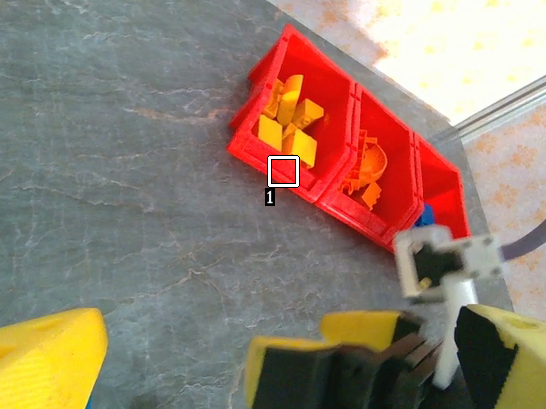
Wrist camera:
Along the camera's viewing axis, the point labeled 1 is 39 cm out.
